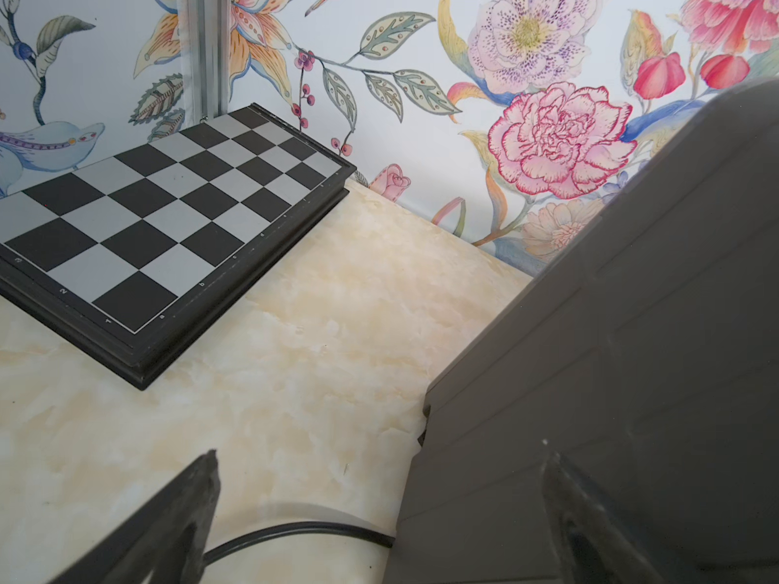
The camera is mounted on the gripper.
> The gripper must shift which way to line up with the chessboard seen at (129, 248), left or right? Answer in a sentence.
Relative to my fingers, the chessboard seen at (129, 248) is on my left.
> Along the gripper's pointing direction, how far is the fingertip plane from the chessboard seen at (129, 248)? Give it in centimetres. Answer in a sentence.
In the gripper's forward direction, the gap from the tips to the chessboard seen at (129, 248) measures 16.9 cm.
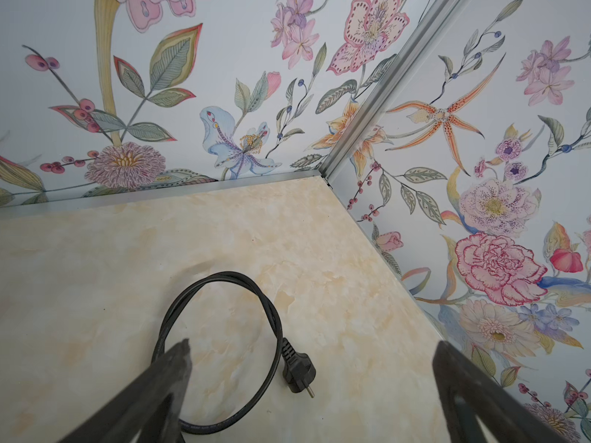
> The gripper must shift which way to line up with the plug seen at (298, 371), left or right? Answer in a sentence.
Relative to my fingers, the plug seen at (298, 371) is on my left.
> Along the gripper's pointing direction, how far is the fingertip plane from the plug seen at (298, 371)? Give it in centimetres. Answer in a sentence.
In the gripper's forward direction, the gap from the tips to the plug seen at (298, 371) measures 12.1 cm.
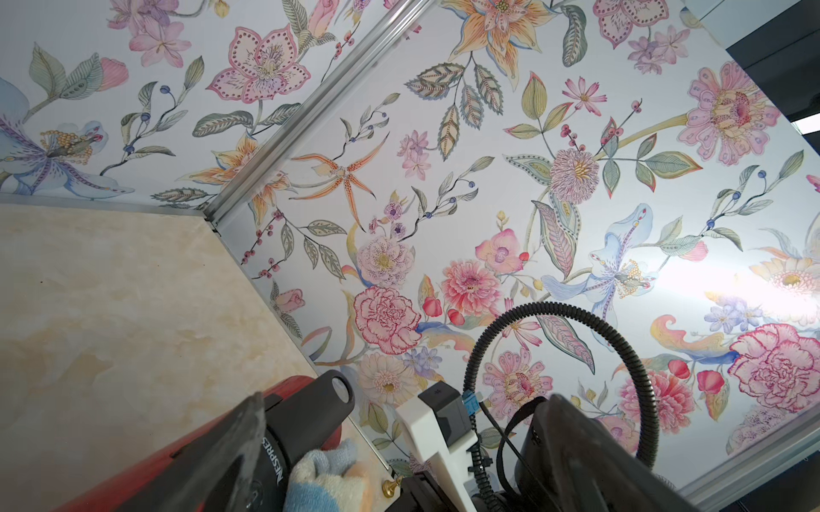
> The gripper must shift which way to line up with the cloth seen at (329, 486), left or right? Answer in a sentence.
Relative to my fingers, the cloth seen at (329, 486) is on my left.
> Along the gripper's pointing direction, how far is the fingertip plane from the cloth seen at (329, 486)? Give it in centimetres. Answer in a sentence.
In the gripper's forward direction, the gap from the tips to the cloth seen at (329, 486) measures 3.6 cm.
